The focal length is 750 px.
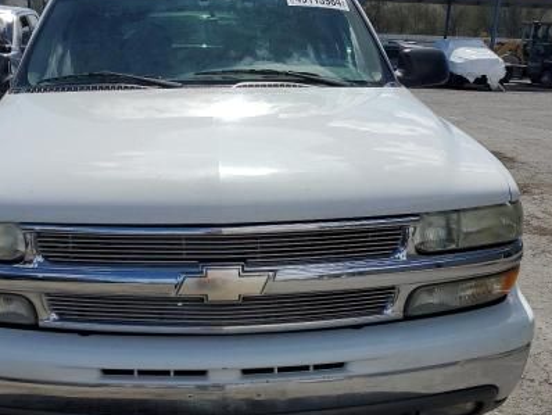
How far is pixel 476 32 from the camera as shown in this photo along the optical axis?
6259 centimetres

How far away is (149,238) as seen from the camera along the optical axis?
2.21 m

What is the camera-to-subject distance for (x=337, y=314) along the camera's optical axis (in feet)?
7.77

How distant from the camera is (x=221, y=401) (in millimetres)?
2204

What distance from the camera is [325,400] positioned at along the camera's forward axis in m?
2.27

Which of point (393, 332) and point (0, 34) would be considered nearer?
point (393, 332)

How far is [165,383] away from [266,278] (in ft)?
1.42

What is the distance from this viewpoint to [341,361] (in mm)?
2272

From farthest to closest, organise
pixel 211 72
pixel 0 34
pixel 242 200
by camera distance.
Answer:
pixel 0 34 > pixel 211 72 > pixel 242 200

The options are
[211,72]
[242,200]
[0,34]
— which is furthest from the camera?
[0,34]

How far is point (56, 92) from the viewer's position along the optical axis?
339 cm

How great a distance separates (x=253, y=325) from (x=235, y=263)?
21 cm

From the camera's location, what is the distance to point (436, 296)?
2.47 m

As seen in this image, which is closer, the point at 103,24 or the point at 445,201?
the point at 445,201

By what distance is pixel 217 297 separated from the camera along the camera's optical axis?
2244mm

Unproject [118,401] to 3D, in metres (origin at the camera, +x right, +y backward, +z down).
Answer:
(-0.47, -2.19, 0.58)

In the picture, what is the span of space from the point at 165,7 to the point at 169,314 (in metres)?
2.09

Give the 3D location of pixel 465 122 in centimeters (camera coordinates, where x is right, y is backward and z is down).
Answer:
(399, -1640, -179)

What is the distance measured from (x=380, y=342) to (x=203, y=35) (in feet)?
6.67

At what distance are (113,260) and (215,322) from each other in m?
0.37

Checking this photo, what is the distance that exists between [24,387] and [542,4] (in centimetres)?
4647

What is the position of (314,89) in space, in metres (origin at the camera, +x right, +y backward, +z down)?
(0.17, -3.48, -0.54)

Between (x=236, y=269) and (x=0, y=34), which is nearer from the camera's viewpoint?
(x=236, y=269)
